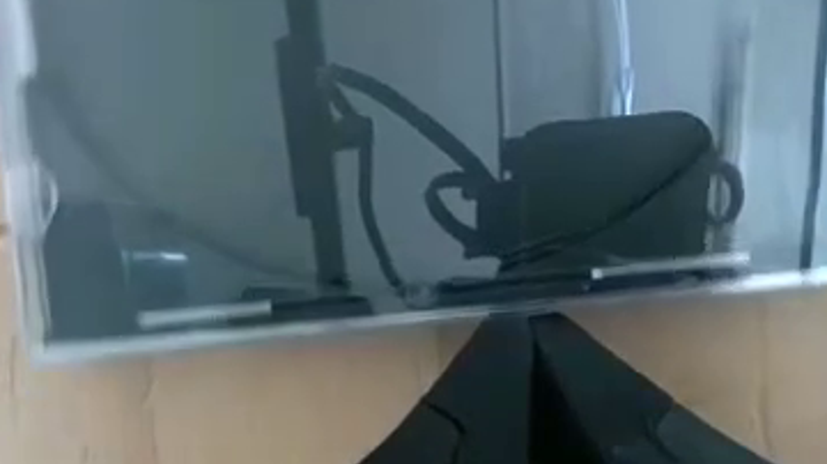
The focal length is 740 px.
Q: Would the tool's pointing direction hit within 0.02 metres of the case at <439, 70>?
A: no
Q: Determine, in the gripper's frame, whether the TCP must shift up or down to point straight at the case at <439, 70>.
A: Shift up.
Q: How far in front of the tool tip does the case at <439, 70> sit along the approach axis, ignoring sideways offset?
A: That'd be 0.012 metres.
